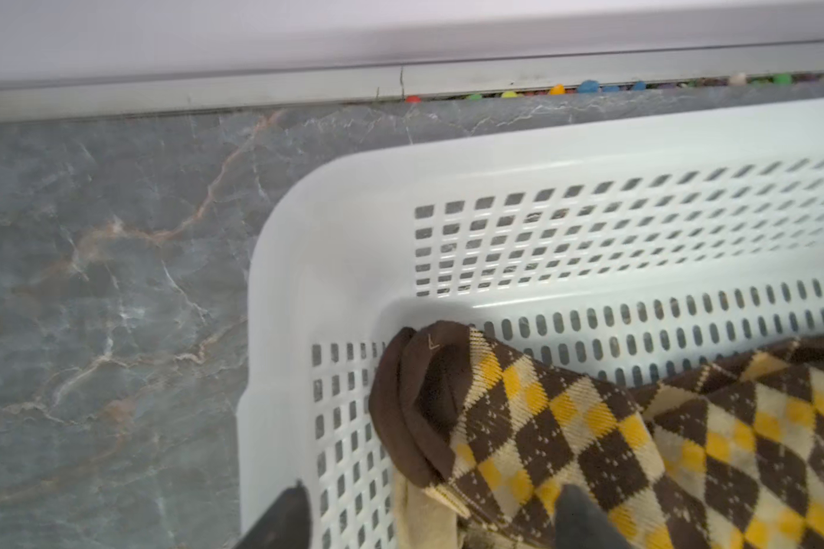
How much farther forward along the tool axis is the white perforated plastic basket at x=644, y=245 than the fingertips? 11.4 cm
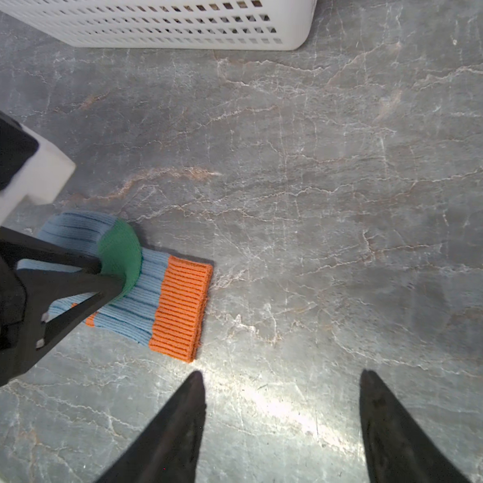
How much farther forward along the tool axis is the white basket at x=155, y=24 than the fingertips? 20.4 cm
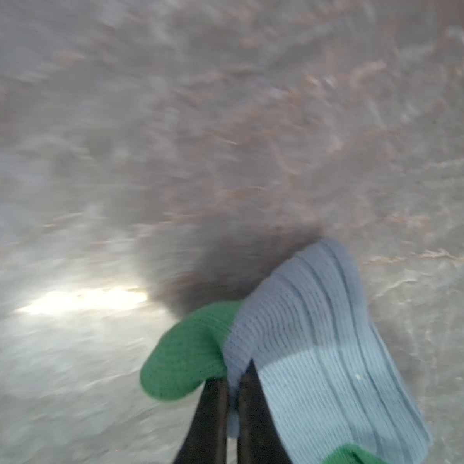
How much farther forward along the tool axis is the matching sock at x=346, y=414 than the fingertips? 0.9 cm
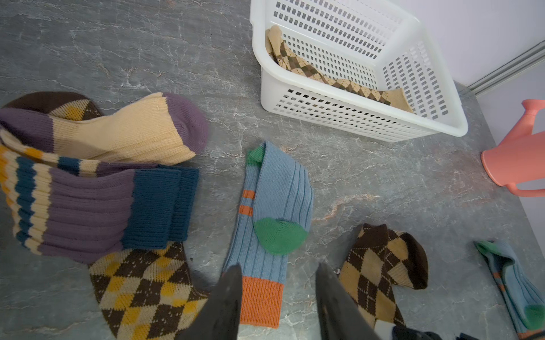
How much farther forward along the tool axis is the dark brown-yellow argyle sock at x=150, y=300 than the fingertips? 3.9 cm
